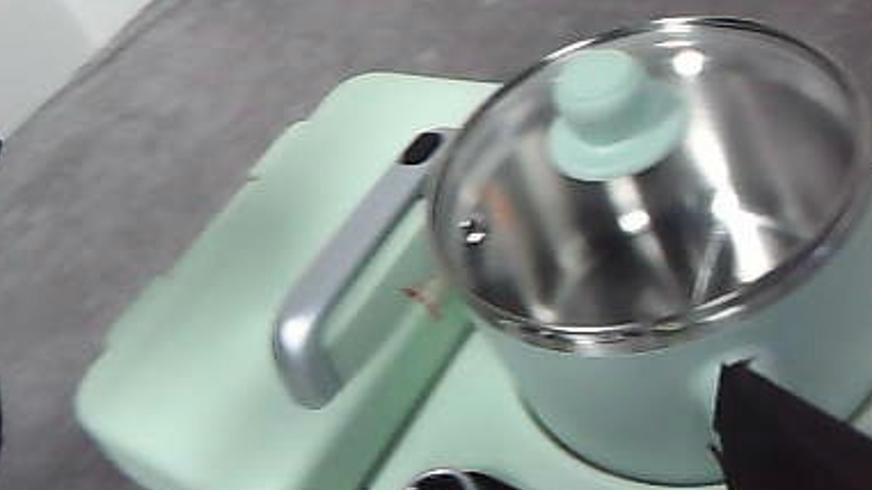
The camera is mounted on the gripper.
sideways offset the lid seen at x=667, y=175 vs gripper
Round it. right by 4 in
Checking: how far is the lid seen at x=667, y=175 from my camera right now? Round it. 14 in
